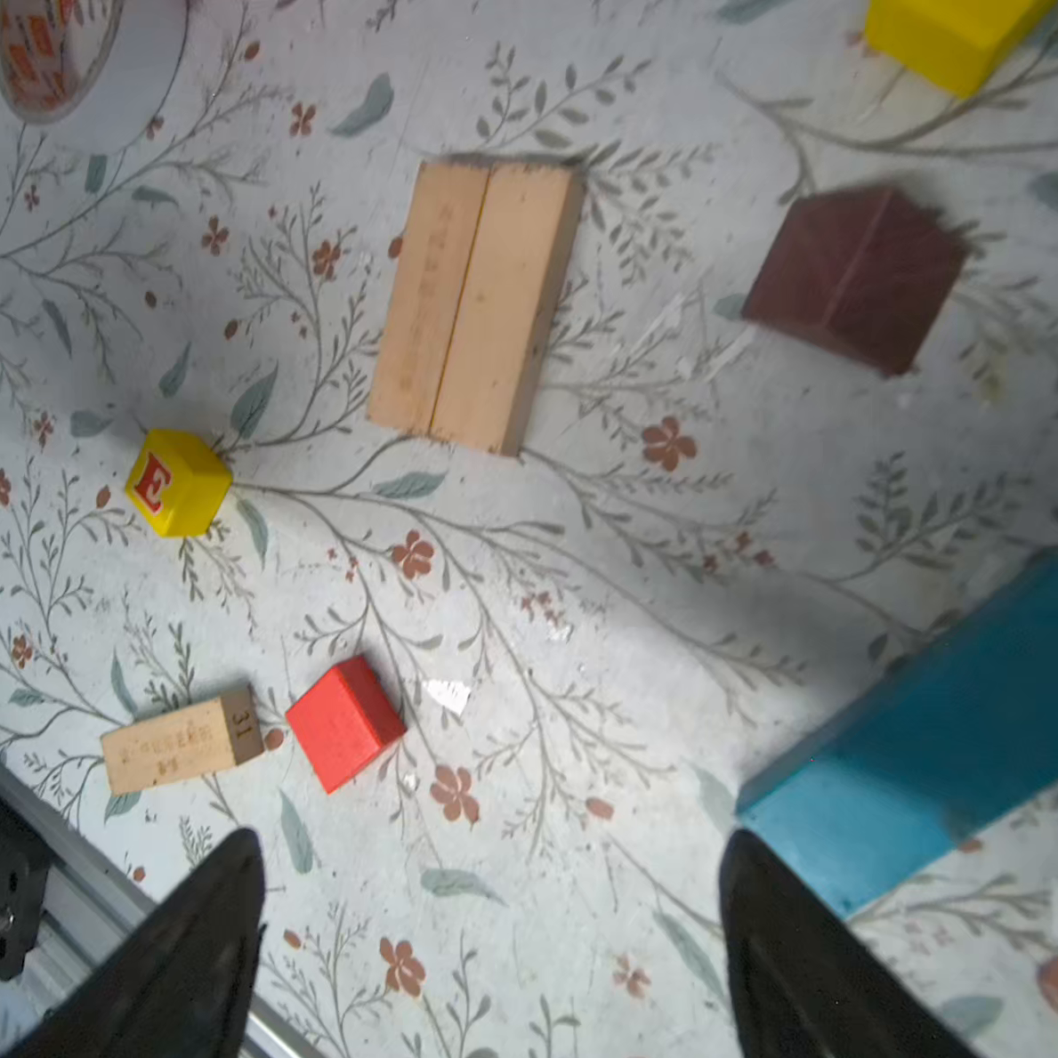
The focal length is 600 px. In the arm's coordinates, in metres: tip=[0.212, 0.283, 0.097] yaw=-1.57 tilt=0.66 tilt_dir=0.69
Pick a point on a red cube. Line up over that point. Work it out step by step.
Red cube: at (342, 721)
Spot straight below the gripper: (618, 716)
Offset right in the picture ~ -0.088 m
Offset up in the picture ~ -0.007 m
Picture right, in the arm's axes = (cos(yaw), sin(yaw)) = (cos(-1.57), sin(-1.57)) = (0.001, -1.000)
Picture up, in the arm's axes = (-sin(yaw), cos(yaw)) = (1.000, 0.001)
Move = offset right * picture right + offset up * picture up = -0.088 * (0.001, -1.000) + (-0.007) * (1.000, 0.001) = (-0.007, 0.088) m
Target = tip + move = (0.212, 0.283) + (-0.007, 0.088) = (0.205, 0.371) m
Length of the move = sqrt((-0.007)**2 + 0.088**2) = 0.088 m
Lined up already (within 0.02 m)? 0.088 >= 0.02, so no
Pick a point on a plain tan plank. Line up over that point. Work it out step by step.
Plain tan plank: at (448, 194)
Spot straight below the gripper: (618, 716)
Offset right in the picture ~ -0.044 m
Offset up in the picture ~ 0.143 m
Picture right, in the arm's axes = (cos(yaw), sin(yaw)) = (cos(-1.57), sin(-1.57)) = (0.001, -1.000)
Picture up, in the arm's axes = (-sin(yaw), cos(yaw)) = (1.000, 0.001)
Move = offset right * picture right + offset up * picture up = -0.044 * (0.001, -1.000) + 0.143 * (1.000, 0.001) = (0.143, 0.044) m
Target = tip + move = (0.212, 0.283) + (0.143, 0.044) = (0.355, 0.327) m
Length of the move = sqrt(0.143**2 + 0.044**2) = 0.150 m
Lined up already (within 0.02 m)? 0.150 >= 0.02, so no
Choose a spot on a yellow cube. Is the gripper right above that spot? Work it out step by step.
Yellow cube: at (181, 480)
Spot straight below the gripper: (618, 716)
Offset right in the picture ~ -0.155 m
Offset up in the picture ~ 0.069 m
Picture right, in the arm's axes = (cos(yaw), sin(yaw)) = (cos(-1.57), sin(-1.57)) = (0.001, -1.000)
Picture up, in the arm's axes = (-sin(yaw), cos(yaw)) = (1.000, 0.001)
Move = offset right * picture right + offset up * picture up = -0.155 * (0.001, -1.000) + 0.069 * (1.000, 0.001) = (0.069, 0.155) m
Target = tip + move = (0.212, 0.283) + (0.069, 0.155) = (0.281, 0.438) m
Length of the move = sqrt(0.069**2 + 0.155**2) = 0.170 m
Lined up (within 0.02 m)? 0.170 >= 0.02, so no
